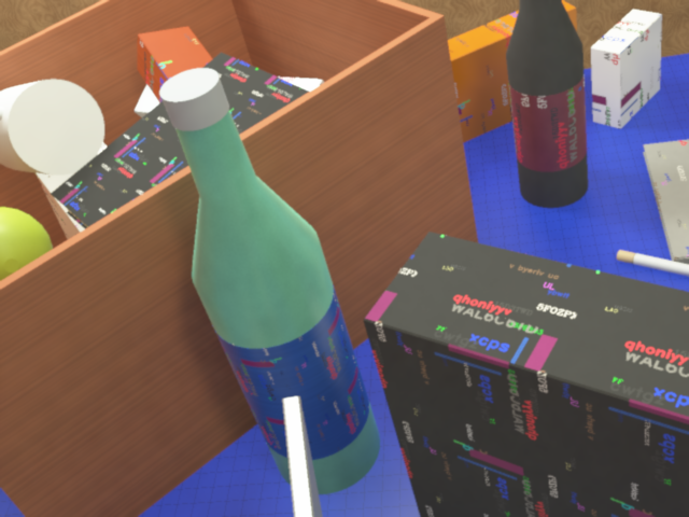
- the spot at <269, 316> vs the box at <626, 68> nearer: The spot at <269, 316>
- lens-to-bottle at <270, 294> distance: 46.7 cm
- range to the spot at <353, 403>: 55.4 cm
